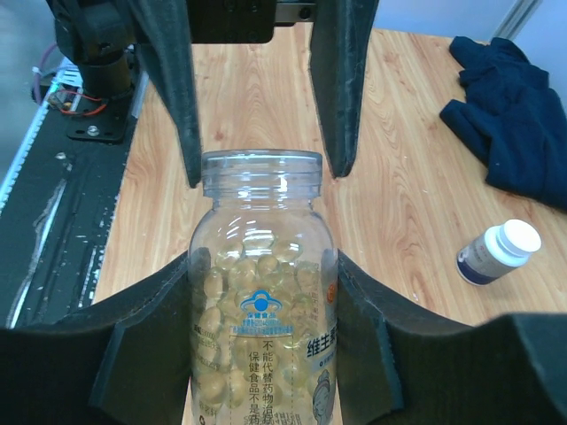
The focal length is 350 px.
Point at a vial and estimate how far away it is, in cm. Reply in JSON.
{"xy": [507, 245], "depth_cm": 36.0}
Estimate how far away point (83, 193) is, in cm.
40.5
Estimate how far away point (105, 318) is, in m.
0.074
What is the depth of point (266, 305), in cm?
9.3
